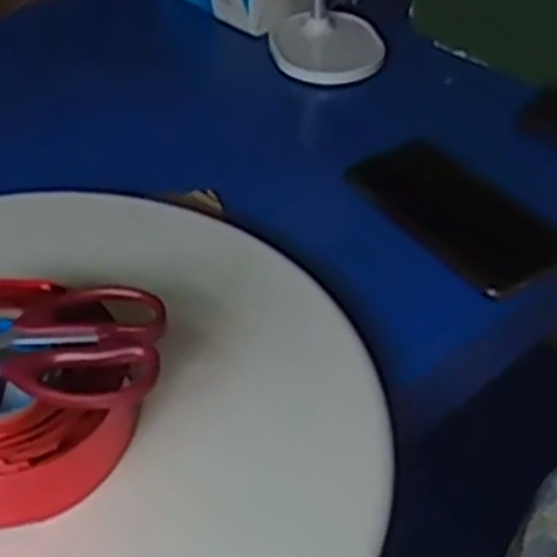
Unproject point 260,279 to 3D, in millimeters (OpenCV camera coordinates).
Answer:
(-11, 1, 595)

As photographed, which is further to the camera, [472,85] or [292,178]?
[292,178]

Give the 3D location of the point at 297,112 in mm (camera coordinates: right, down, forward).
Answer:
(18, -162, 928)

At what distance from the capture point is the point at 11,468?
0.44 metres

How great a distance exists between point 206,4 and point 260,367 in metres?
0.52

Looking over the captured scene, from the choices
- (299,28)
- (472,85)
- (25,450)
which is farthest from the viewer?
(299,28)

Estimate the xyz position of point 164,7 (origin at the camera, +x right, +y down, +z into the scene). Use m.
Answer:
(-0.123, -0.291, 1.011)

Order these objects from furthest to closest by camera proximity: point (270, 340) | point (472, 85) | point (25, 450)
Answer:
point (472, 85), point (270, 340), point (25, 450)

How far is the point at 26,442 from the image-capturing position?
0.45 meters

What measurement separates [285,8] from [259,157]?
0.16 metres

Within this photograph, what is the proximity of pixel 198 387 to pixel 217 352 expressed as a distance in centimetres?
3.2

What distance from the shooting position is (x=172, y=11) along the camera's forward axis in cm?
99.5

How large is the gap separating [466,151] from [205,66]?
30.3 centimetres

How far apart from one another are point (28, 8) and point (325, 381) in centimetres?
87.7

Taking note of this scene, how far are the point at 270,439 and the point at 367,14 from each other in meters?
0.56

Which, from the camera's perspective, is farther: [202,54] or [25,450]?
[202,54]

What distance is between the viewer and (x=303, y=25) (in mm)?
904

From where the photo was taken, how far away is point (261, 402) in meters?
0.52

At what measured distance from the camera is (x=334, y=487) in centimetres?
47.7

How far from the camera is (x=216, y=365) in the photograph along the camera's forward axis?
547 mm

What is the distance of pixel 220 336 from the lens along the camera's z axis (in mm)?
567

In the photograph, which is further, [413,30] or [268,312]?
[413,30]

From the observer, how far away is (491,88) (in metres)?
0.80
